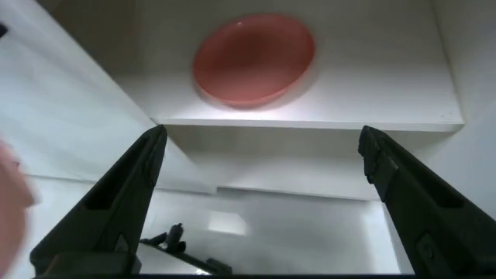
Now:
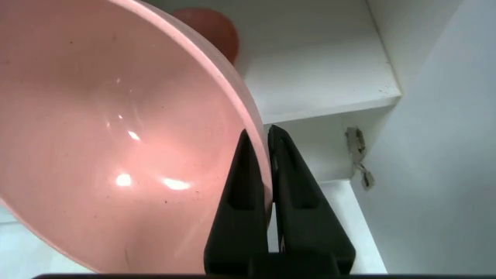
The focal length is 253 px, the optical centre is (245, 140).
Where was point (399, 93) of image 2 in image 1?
[462, 122]
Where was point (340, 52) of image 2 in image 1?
[408, 76]
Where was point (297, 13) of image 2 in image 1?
[371, 35]
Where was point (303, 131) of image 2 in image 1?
[344, 146]
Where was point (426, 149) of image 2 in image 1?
[481, 177]
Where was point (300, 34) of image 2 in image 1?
[371, 54]
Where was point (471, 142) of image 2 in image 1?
out of view
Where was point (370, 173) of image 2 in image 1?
hidden
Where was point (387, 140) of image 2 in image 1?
[437, 166]
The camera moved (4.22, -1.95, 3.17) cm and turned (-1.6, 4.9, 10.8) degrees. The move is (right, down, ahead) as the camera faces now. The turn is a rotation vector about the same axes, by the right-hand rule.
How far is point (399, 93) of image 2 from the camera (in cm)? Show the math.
In image 1: (462, 122)
Lens distortion: small
Without the rotation = (462, 122) rotated by (1.6, -4.9, -10.8) degrees = (421, 80)
Disparity in x = 421 - 399 = 22 px
Pixels from centre = 421 - 245 = 176 px
Depth = (focal length * move right - pixels from centre * move ahead) / disparity = (253 * 4.22 - 176 * 3.17) / 22 = (1067.66 - 557.92) / 22 = 509.74 / 22 = 23.2 cm
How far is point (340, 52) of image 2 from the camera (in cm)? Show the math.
In image 1: (408, 76)
Lens distortion: small
Without the rotation = (408, 76) rotated by (1.6, -4.9, -10.8) degrees = (366, 45)
Disparity in x = 366 - 340 = 26 px
Pixels from centre = 366 - 245 = 121 px
Depth = (focal length * move right - pixels from centre * move ahead) / disparity = (253 * 4.22 - 121 * 3.17) / 26 = (1067.66 - 383.57) / 26 = 684.09 / 26 = 26.3 cm
